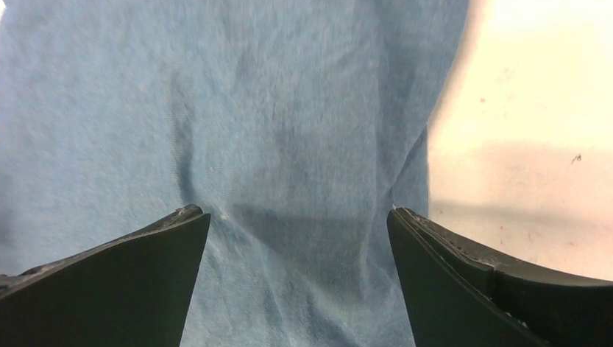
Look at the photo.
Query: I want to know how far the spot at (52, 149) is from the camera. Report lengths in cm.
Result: 23.3
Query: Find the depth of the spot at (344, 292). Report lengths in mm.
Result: 184
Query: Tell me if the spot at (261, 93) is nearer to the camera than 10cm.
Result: no
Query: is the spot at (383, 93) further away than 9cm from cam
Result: yes
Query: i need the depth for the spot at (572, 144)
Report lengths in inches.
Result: 7.6
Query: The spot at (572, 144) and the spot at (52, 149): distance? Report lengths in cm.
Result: 35.2
